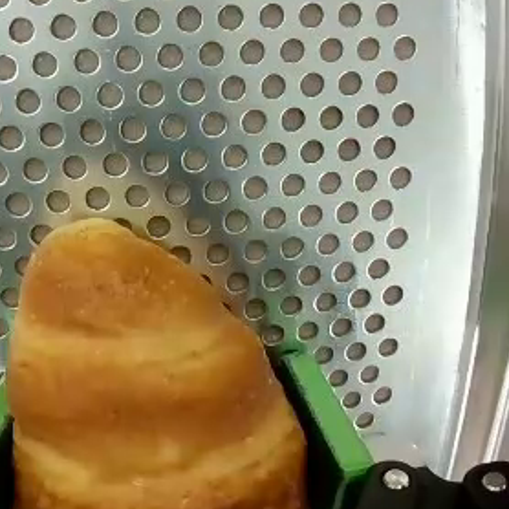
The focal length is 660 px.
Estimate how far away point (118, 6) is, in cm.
12.3
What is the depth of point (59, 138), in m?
0.131
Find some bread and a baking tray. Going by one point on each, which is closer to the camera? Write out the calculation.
Bread: pixel (163, 502), depth ≈ 9.7 cm
Baking tray: pixel (260, 48), depth ≈ 12.8 cm
Compare the depths: 9.7 < 12.8
Closer to the camera: bread
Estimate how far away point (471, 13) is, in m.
0.127
